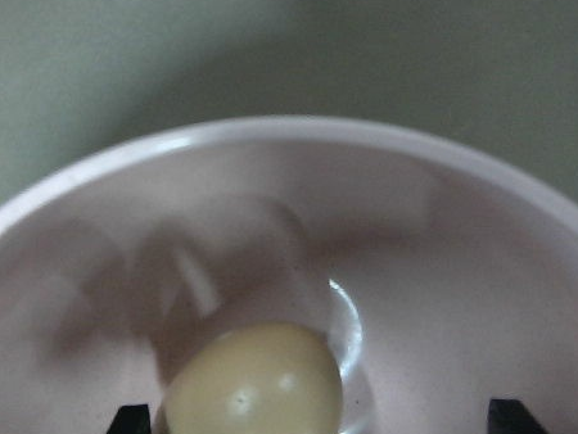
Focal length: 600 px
Estimate, in the real 3D scene, the distance from pixel (127, 89) to pixel (265, 383). Give it in centimeters. Answer: 8.1
What is the direct line distance between pixel (493, 16) and pixel (167, 260)? Give it in centimeters. Answer: 10.3
Estimate how far from the lens pixel (493, 16) is. Give it in centimeters. Answer: 15.0
Estimate depth: pixel (127, 89). Give it in centimeters. Answer: 15.1
What distance is pixel (167, 260) from the camera at? Give it in centimeters. Answer: 15.2
